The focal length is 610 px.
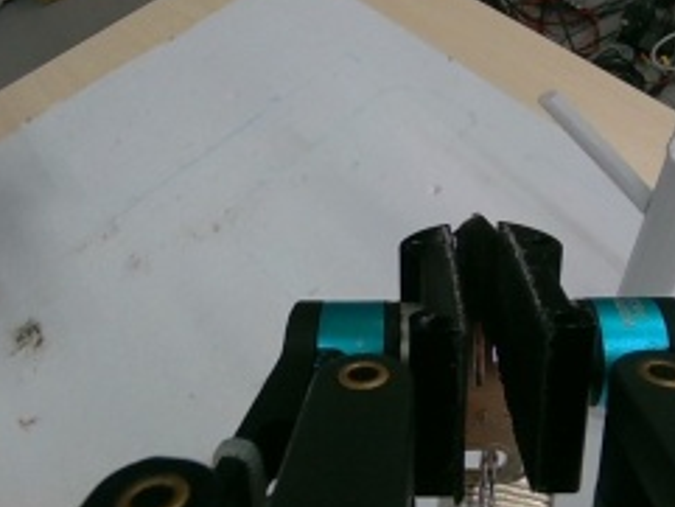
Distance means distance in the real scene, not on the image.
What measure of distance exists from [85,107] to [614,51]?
3.823 ft

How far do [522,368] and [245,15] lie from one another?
1.649ft

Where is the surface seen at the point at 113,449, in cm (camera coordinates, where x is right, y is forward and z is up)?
(-11.8, 34.1, -10.5)

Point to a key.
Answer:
[497,488]

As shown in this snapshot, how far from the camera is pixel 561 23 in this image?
137.0 centimetres

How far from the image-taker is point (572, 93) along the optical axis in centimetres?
42.1

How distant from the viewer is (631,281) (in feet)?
0.749

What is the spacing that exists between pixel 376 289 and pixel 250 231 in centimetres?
9.6

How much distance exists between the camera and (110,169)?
0.455 metres

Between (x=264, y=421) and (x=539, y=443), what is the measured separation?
0.036 metres

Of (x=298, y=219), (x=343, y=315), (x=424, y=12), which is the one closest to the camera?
(x=343, y=315)

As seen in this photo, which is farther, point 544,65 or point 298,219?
point 544,65

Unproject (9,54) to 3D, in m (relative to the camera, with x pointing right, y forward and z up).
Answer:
(-0.890, 1.780, 0.546)

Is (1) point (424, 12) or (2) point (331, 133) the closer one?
(2) point (331, 133)

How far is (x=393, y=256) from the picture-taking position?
0.368 meters

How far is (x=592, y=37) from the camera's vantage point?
4.433 feet

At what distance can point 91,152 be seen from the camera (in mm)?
469

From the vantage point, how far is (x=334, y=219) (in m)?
0.391
